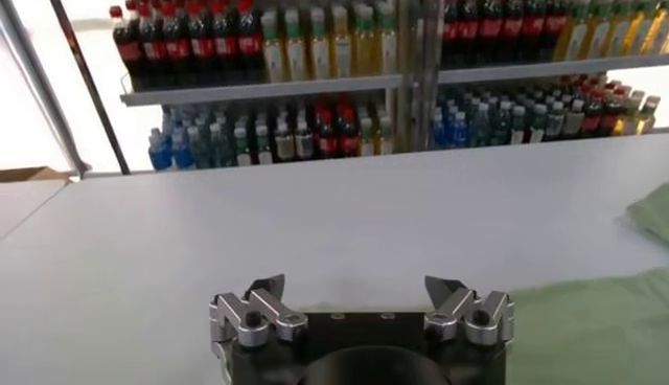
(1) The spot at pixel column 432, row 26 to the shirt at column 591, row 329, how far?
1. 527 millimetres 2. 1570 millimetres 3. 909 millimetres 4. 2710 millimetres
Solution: 3
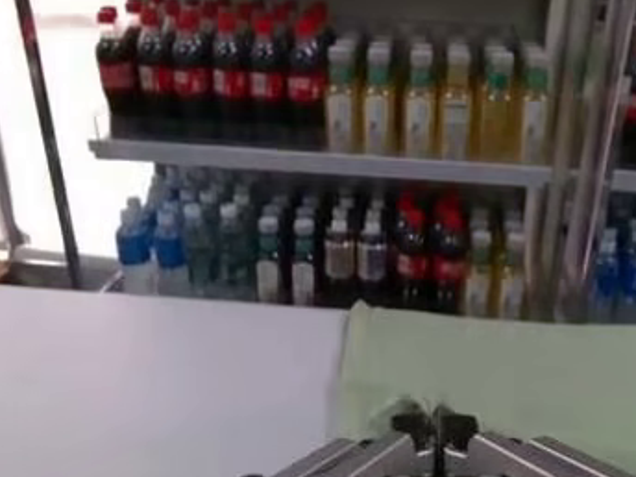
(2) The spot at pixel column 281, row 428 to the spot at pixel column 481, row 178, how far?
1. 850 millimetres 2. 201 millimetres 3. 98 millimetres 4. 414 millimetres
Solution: 1
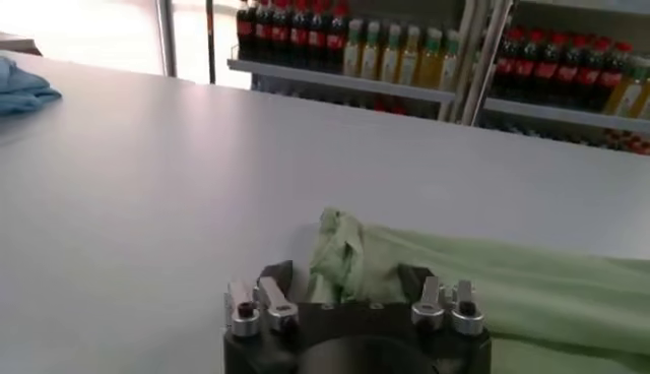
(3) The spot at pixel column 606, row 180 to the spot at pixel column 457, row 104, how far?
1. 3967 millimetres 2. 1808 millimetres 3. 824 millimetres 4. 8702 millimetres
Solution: 3
